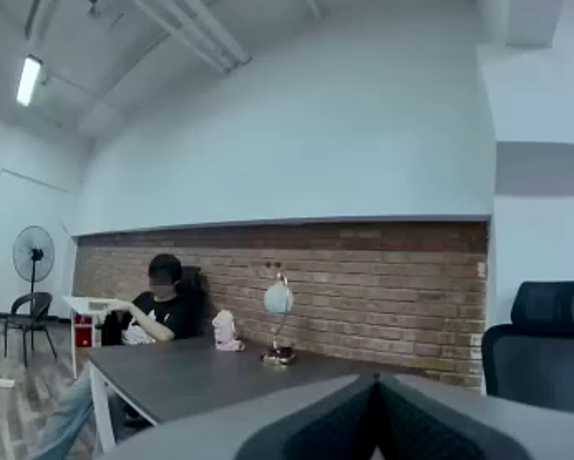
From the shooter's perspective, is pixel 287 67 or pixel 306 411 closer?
pixel 306 411

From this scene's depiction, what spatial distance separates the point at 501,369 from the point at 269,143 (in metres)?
1.555

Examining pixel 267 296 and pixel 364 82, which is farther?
pixel 364 82

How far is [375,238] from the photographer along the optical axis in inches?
44.41

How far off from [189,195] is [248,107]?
2.381 ft

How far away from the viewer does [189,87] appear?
2462 mm

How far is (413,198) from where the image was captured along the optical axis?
36.73 inches

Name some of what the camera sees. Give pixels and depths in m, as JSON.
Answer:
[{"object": "table", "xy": [208, 379], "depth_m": 0.808}, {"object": "small lamp", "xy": [279, 299], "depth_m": 1.109}, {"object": "person", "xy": [160, 301], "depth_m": 1.594}]

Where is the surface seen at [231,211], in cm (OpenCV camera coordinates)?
(-32.7, -10.7, 155.0)

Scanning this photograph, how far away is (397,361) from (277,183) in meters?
1.071

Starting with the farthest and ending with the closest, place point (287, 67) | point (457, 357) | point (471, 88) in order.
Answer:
1. point (287, 67)
2. point (471, 88)
3. point (457, 357)

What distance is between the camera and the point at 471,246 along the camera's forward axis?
2.808 ft

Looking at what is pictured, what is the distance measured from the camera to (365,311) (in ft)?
3.513

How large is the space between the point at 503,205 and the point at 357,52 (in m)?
1.261

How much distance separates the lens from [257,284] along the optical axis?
1.479m

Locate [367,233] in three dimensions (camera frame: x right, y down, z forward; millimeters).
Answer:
(378, 13, 1160)

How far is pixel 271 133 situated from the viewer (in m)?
1.531

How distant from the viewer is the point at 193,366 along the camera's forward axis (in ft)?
3.054
